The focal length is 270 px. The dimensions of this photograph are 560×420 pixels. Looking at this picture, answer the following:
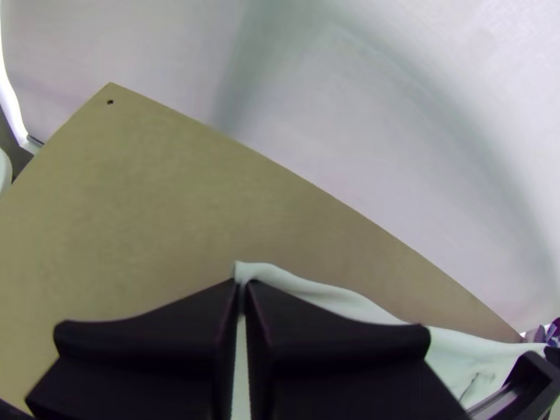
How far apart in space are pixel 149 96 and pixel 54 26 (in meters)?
0.196

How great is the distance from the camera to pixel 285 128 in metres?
0.313

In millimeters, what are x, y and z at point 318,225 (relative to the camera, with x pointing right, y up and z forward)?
(37, -14, 257)

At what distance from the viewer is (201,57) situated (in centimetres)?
25.0

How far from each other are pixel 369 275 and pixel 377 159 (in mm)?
141

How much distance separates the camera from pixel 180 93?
0.296 meters

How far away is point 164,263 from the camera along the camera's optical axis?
18.1 centimetres

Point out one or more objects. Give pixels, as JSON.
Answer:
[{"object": "t-shirt", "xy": [344, 302]}]

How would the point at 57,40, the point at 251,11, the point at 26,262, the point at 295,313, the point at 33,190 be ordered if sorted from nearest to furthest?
the point at 295,313 → the point at 26,262 → the point at 33,190 → the point at 251,11 → the point at 57,40

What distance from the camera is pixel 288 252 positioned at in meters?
0.230

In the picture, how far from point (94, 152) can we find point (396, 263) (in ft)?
1.081

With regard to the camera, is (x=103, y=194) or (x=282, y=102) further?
(x=282, y=102)

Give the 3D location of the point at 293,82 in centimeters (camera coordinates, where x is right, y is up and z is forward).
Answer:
(1.8, 13.3, 25.9)

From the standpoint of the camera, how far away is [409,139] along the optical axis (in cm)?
27.6

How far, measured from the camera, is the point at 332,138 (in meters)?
0.309

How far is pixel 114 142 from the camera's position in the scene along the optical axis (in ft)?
0.664

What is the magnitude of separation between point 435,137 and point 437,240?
210 mm

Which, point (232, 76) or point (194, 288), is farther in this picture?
point (232, 76)
